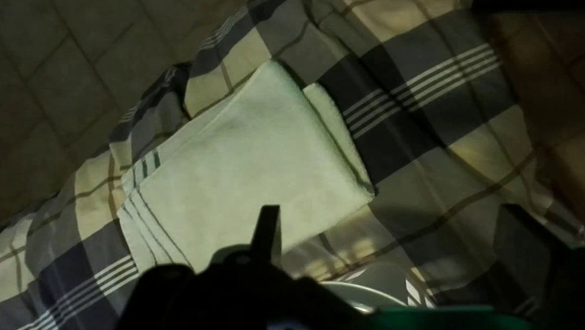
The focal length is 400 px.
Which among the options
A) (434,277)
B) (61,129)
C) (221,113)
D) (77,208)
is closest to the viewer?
(434,277)

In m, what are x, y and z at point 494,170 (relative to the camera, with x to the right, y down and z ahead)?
(0.243, 0.006, 0.469)

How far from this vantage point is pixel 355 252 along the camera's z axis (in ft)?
1.682

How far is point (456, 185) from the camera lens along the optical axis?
1.525ft

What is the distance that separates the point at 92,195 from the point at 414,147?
0.526 meters

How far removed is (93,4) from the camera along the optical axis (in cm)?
157.5

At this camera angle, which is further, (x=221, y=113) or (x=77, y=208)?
(x=77, y=208)

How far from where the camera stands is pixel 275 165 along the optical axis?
517 millimetres

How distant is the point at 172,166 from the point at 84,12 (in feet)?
4.350

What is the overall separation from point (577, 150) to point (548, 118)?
4.49 inches

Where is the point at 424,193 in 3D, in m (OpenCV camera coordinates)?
(0.159, 0.034, 0.472)

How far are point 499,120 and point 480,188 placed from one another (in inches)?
3.58

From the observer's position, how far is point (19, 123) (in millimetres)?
1798

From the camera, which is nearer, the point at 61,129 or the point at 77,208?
the point at 77,208

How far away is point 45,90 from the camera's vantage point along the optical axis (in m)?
1.719

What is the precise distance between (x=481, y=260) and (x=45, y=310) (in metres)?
0.734

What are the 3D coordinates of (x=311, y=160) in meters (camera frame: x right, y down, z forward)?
(0.023, -0.005, 0.494)

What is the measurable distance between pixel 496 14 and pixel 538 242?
3.880 feet

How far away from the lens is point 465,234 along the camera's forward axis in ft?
1.500

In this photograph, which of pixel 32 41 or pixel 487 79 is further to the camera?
pixel 32 41

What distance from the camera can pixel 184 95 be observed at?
2.179ft

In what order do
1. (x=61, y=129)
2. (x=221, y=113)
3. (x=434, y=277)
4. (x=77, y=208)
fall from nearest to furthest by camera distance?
(x=434, y=277) < (x=221, y=113) < (x=77, y=208) < (x=61, y=129)

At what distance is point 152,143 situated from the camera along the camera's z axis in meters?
0.644
